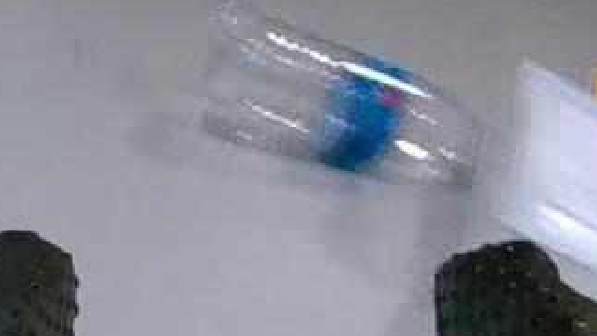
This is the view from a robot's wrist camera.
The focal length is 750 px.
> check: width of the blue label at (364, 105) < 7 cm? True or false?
True
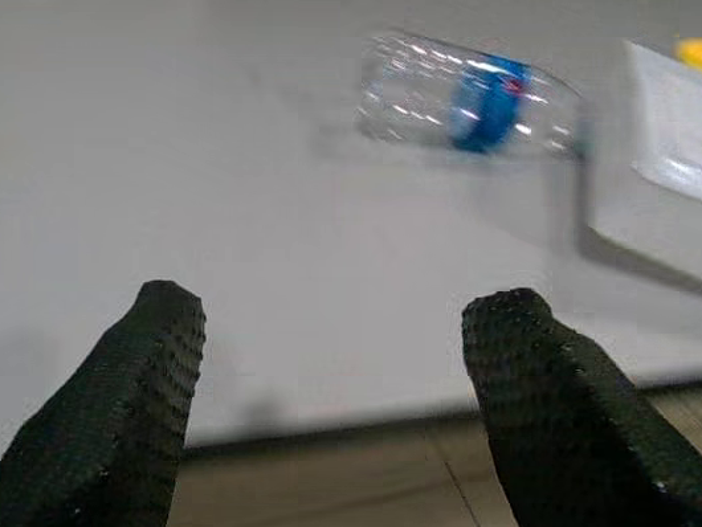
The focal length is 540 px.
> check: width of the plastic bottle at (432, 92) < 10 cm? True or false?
True
